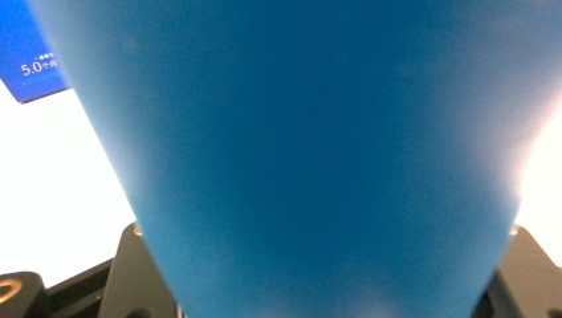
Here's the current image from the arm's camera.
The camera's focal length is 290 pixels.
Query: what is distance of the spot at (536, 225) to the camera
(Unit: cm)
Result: 13.7 centimeters.
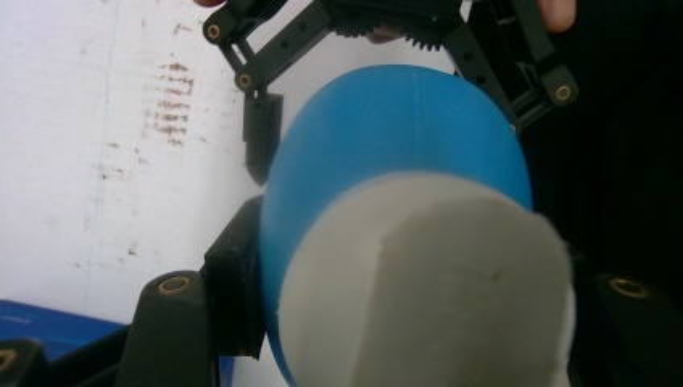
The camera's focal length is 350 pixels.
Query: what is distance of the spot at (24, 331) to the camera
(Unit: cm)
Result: 31.0 centimeters.
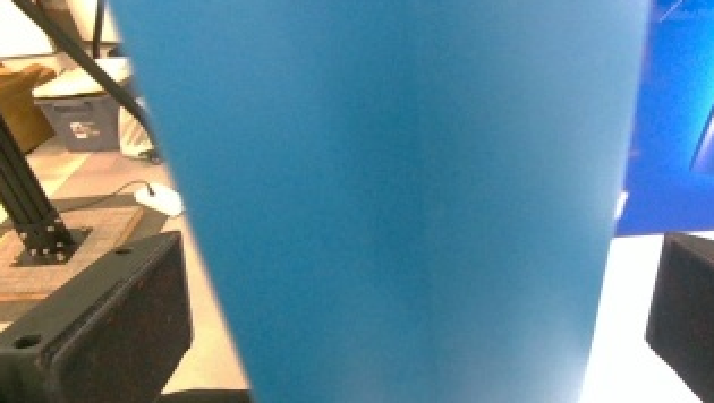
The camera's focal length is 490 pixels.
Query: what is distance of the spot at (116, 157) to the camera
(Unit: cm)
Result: 212.2 centimeters.
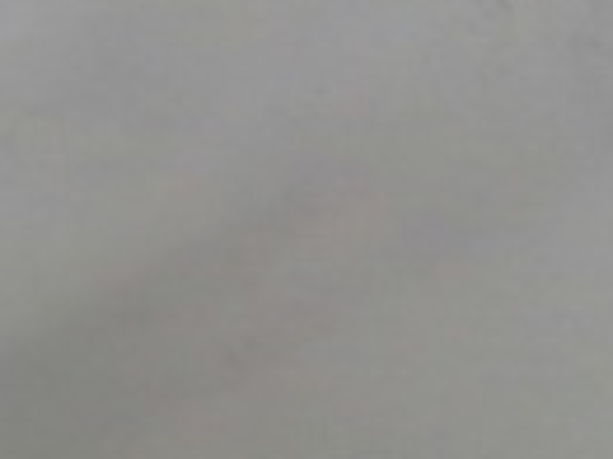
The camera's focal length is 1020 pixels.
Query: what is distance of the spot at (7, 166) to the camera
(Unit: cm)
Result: 21.1 centimeters.
